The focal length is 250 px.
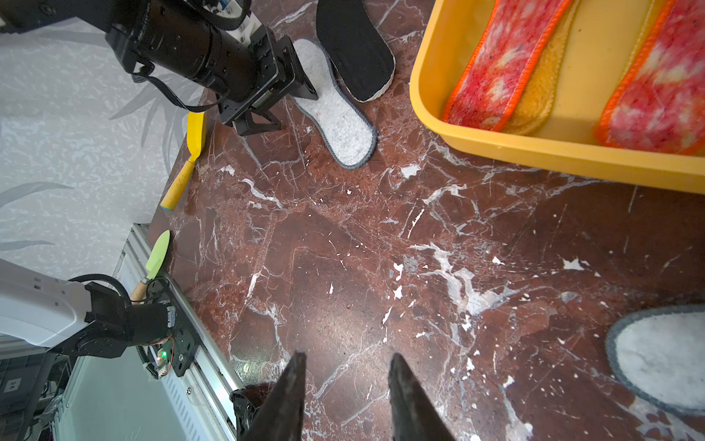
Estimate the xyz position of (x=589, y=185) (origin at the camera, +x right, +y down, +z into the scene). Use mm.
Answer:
(193, -27, 195)

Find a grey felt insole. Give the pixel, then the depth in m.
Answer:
(339,122), 0.330 m

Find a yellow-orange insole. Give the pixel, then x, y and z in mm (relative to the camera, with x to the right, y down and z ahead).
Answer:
(537,99), at (163, -96, 207)

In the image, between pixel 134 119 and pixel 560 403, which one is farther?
pixel 134 119

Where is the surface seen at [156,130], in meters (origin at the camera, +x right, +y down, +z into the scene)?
(-0.453, -0.206, 0.600)

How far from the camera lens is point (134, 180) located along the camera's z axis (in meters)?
0.605

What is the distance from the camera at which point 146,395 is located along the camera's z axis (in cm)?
46.0

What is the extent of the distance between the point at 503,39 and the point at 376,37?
153 millimetres

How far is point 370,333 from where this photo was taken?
26.4 centimetres

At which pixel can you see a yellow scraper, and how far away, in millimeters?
(195,151), 516 millimeters

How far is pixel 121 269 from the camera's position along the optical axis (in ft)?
2.036

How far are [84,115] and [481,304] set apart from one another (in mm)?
762

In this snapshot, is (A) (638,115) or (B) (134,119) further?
(B) (134,119)

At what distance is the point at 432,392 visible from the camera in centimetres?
22.5

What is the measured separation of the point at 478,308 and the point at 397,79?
0.254 m

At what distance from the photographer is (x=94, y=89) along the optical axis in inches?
19.79

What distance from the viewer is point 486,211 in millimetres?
228

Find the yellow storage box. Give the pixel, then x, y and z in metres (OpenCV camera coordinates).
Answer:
(534, 156), at (0.130, -0.041, 0.169)

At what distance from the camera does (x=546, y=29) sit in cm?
20.6

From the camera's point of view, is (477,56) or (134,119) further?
(134,119)

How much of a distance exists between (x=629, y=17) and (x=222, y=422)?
59.3 centimetres
